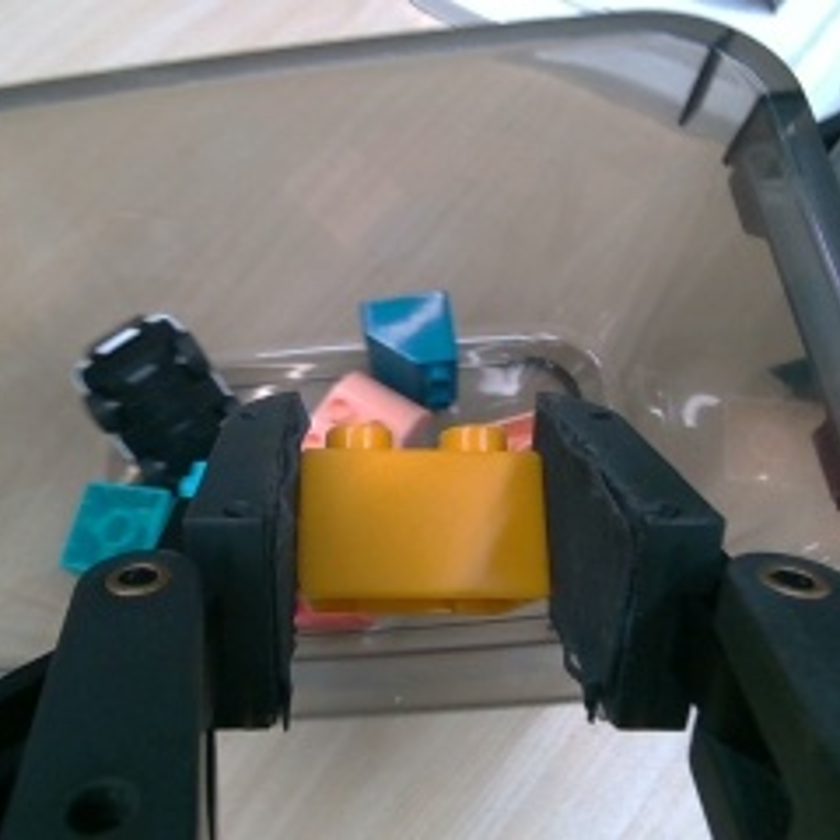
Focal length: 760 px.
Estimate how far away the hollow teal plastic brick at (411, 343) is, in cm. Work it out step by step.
Physical size ≈ 3.8 cm
Edges: (404, 299), (421, 403)
Size in pixels = sqrt((421 - 404)^2 + (403 - 299)^2) = 105 px
Distance from the camera = focal length * physical size / size in pixels = 760 * 3.8 / 105 = 27.5 cm
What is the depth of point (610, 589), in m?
0.08
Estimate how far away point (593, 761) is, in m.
0.24
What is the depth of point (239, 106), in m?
0.21
